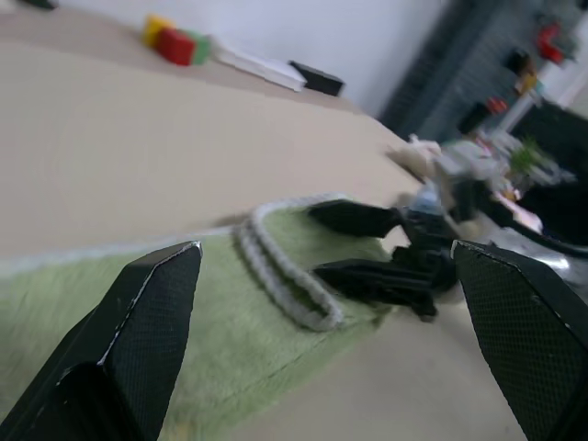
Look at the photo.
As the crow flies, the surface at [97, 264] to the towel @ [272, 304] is 100mm.
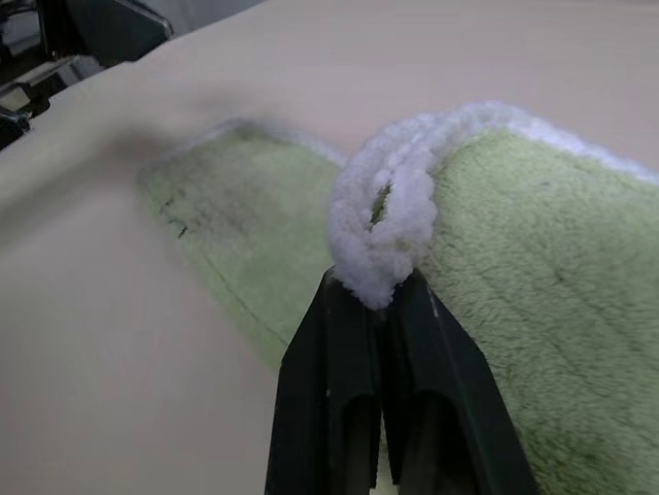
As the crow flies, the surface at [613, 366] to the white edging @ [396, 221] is 54mm.
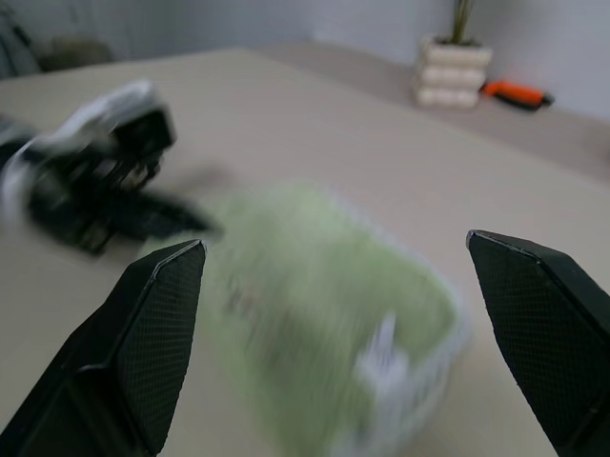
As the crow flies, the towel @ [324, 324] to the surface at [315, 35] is 781mm.
